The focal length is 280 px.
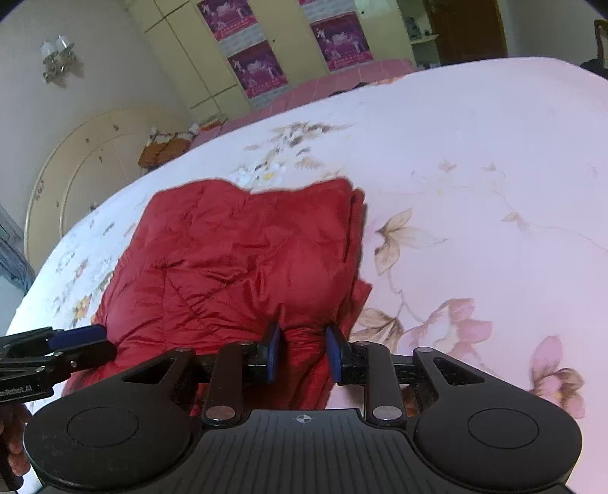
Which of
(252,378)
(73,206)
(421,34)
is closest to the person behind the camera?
(252,378)

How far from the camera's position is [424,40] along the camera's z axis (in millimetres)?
1763

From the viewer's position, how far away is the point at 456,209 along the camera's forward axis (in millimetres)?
209

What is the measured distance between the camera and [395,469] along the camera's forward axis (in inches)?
1.78

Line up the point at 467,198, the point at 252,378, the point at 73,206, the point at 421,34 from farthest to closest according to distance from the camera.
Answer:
the point at 421,34
the point at 73,206
the point at 467,198
the point at 252,378

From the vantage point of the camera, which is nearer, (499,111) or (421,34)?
(499,111)

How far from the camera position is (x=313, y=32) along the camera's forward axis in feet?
5.607

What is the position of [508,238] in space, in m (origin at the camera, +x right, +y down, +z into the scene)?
(0.146, -0.020, 0.170)

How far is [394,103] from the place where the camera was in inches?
15.71

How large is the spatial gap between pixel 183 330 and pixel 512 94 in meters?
0.524

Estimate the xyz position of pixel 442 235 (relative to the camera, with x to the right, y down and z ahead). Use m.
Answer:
(0.100, -0.023, 0.197)

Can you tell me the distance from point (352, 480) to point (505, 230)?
203 millimetres

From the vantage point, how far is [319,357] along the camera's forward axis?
0.129 metres

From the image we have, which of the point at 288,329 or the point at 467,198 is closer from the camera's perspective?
the point at 288,329

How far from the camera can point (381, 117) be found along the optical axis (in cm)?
37.7

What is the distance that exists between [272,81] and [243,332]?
2.525m

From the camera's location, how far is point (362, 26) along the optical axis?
163.3 cm

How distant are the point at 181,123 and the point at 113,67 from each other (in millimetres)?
859

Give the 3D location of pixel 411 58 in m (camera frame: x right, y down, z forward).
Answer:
(0.865, -1.727, 1.799)

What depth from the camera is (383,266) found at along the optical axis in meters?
0.199

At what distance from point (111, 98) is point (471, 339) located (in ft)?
7.497

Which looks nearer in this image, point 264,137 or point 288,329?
point 288,329

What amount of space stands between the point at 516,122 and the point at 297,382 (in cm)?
38.3
